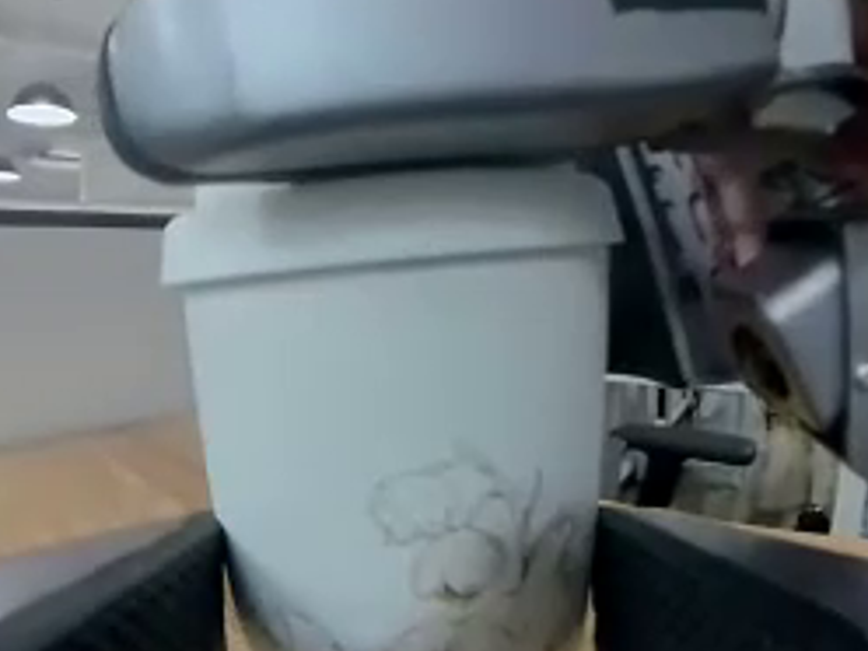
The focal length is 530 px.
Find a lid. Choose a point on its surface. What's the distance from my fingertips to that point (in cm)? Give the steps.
Where the fingertips would meet: pixel (454, 509), depth ≈ 11.0 cm
Lid: pixel (411, 218), depth ≈ 6.2 cm
Ahead = object depth − fingertip depth = 6.2 − 11.0 = -4.8 cm
Right of the fingertips ≈ -0.9 cm
Down from the fingertips ≈ -5.9 cm
Straight-line distance = √(ahead² + right² + down²) = √((-4.8)² + (-0.9)² + (-5.9)²) = 7.7 cm
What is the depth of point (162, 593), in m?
0.06
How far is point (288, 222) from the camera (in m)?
0.06
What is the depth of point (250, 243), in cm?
6.4
